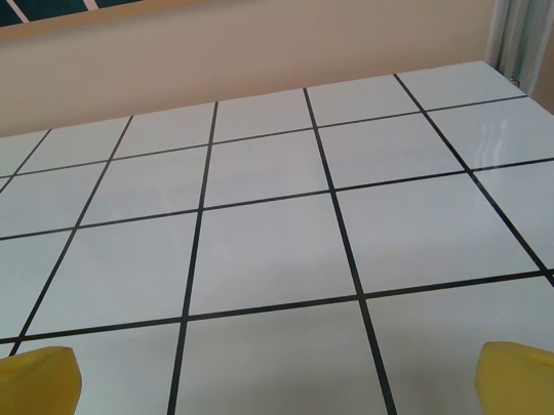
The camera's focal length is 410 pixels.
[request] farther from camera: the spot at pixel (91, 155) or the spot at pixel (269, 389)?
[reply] the spot at pixel (91, 155)
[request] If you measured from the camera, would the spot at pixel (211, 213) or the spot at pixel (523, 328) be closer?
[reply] the spot at pixel (523, 328)
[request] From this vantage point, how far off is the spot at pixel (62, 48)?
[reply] 43.0 centimetres
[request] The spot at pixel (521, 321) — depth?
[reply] 19.8 centimetres
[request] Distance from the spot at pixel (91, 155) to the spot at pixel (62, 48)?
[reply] 12.9 centimetres
